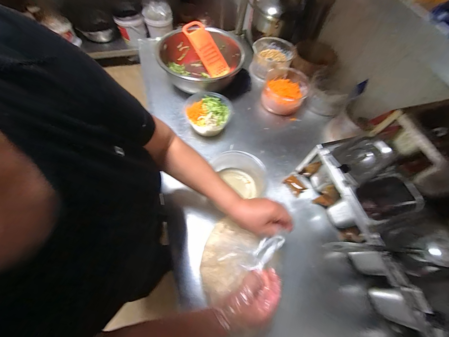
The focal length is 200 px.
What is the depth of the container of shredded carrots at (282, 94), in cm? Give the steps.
Edge pixels: (261, 91), (308, 91)
Actual size ≈ 18.7 cm
Size in pixels = 308 − 261 = 47 px
Distance from the camera = focal length × actual size ÷ size in pixels = 200 × 18.7 ÷ 47 = 79.6 cm
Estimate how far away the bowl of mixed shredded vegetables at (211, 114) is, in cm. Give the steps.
Edge pixels: (184, 113), (232, 113)
Actual size ≈ 17.4 cm
Size in pixels = 232 − 184 = 48 px
Distance from the camera = focal length × actual size ÷ size in pixels = 200 × 17.4 ÷ 48 = 72.5 cm
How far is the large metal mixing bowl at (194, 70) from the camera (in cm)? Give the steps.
Edge pixels: (155, 57), (245, 57)
Actual size ≈ 36.1 cm
Size in pixels = 245 − 155 = 90 px
Distance from the camera = focal length × actual size ÷ size in pixels = 200 × 36.1 ÷ 90 = 80.2 cm
